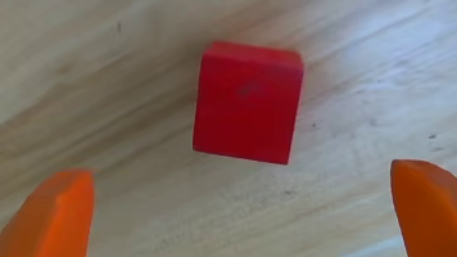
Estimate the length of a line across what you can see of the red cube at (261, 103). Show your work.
Actual size ≈ 3.9 cm
Edges: (197, 94), (296, 109)
Size in the image = sqrt((296 - 197)^2 + (109 - 94)^2) = 100 px
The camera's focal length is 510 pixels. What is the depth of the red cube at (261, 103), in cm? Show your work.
Distance from the camera = focal length * actual size / size in the image = 510 * 3.9 / 100 = 19.9 cm
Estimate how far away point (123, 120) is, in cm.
24.9
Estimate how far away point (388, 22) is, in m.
0.22
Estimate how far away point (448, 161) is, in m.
0.24
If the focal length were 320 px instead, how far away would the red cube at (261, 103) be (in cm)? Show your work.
Distance from the camera = focal length * actual size / size in the image = 320 * 3.9 / 100 = 12.5 cm
